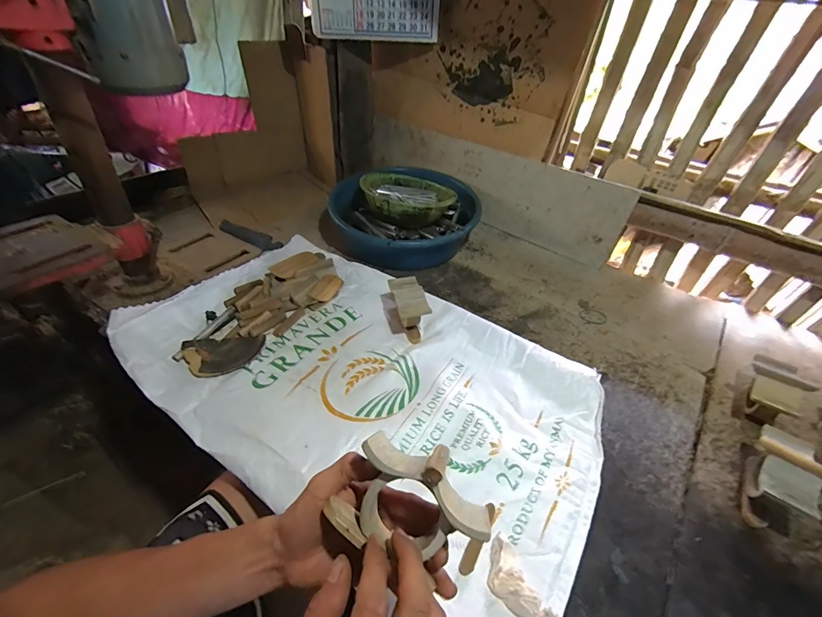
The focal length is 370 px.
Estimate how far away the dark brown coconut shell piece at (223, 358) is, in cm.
59.8
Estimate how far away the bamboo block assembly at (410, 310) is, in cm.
66.5
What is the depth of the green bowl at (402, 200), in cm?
88.3
